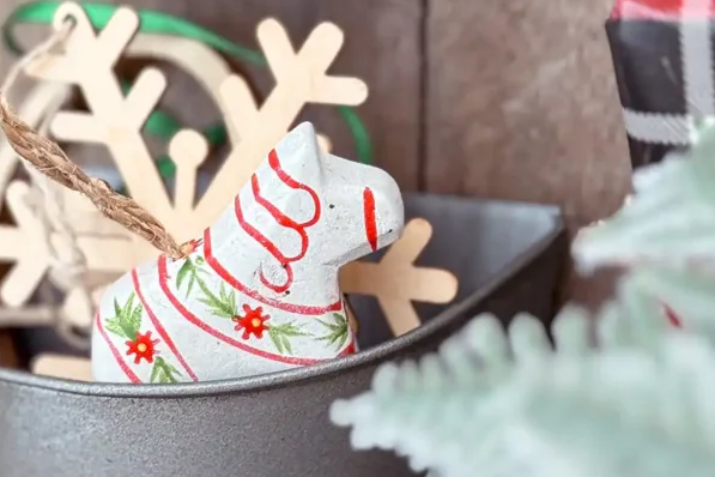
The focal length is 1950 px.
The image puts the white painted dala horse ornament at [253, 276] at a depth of 28.8 centimetres.
